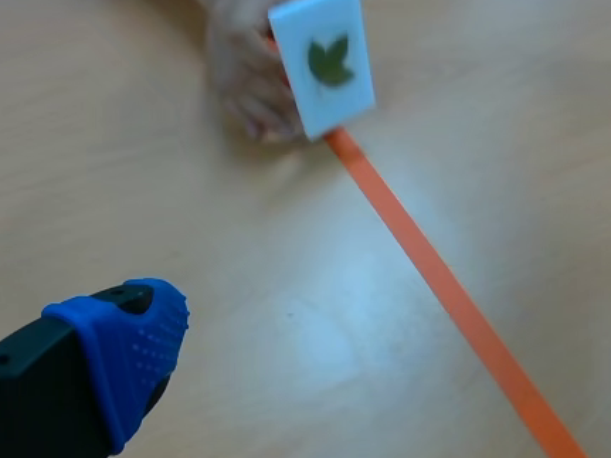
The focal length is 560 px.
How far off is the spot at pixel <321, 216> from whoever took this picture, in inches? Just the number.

15.9

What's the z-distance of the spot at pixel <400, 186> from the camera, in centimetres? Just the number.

42.1

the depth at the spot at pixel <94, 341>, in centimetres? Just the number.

8.8

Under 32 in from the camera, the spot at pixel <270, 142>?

Yes

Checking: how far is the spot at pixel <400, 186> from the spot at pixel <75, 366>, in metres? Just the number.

0.355

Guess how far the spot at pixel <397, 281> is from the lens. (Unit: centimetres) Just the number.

36.9

